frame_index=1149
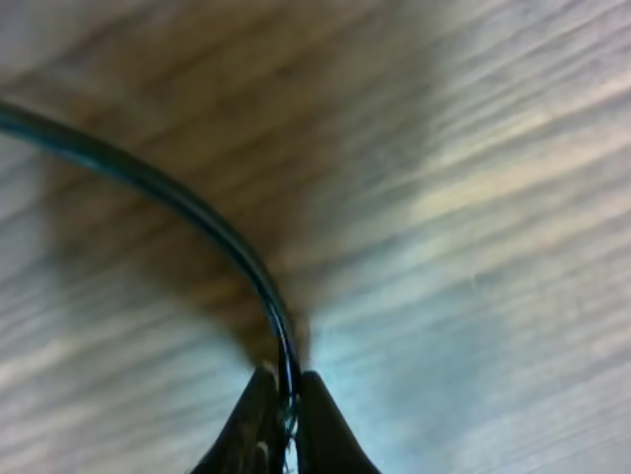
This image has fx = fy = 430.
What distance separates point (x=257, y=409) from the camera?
About 7.3cm.
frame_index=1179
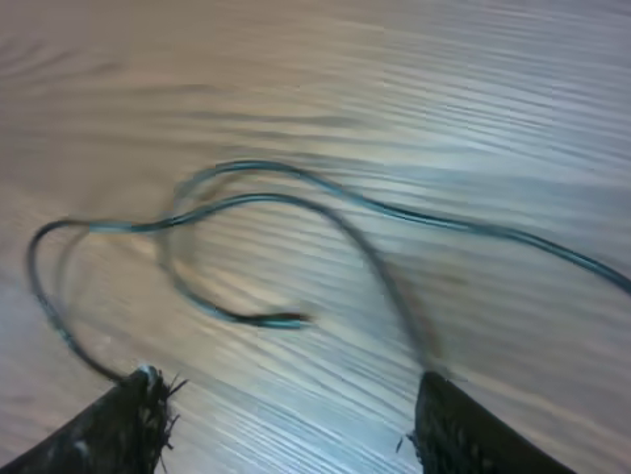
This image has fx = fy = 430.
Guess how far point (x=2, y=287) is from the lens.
About 35.3cm.
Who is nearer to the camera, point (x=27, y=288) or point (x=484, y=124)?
Point (x=484, y=124).
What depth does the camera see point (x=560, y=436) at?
About 23.3cm.
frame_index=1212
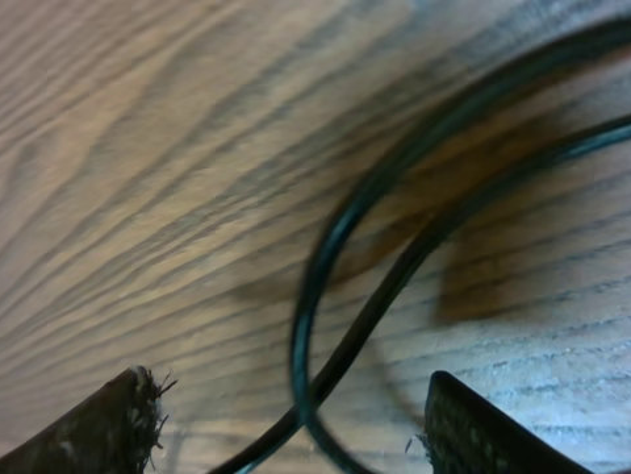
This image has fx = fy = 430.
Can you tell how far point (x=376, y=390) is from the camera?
About 12.8cm.
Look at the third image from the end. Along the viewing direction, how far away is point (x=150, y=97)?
About 7.3cm.
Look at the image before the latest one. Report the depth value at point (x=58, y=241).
About 33.2cm.
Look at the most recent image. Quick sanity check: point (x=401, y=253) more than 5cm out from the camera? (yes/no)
Yes.
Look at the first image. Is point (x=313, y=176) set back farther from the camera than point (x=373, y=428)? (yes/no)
No.
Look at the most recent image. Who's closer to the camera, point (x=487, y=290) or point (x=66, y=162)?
Point (x=487, y=290).
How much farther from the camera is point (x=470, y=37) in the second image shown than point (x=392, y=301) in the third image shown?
12.2cm.
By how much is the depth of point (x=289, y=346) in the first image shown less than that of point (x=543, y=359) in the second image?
13.7cm.
